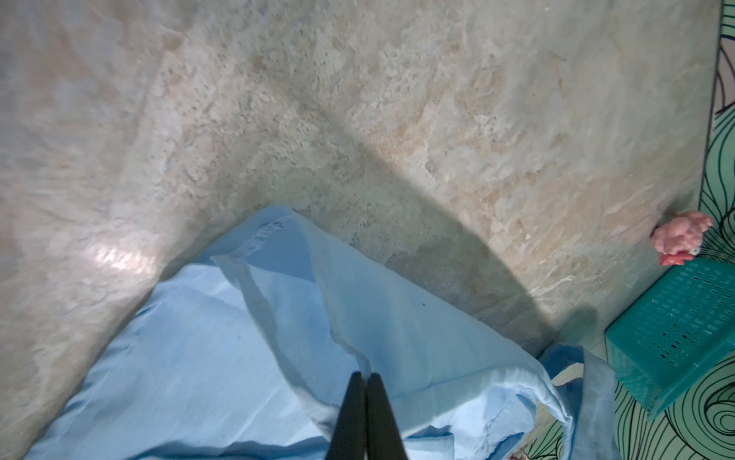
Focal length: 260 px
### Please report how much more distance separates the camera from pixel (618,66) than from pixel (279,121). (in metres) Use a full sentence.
The difference in camera distance, pixel (618,66) minus pixel (279,121), is 0.069 metres.

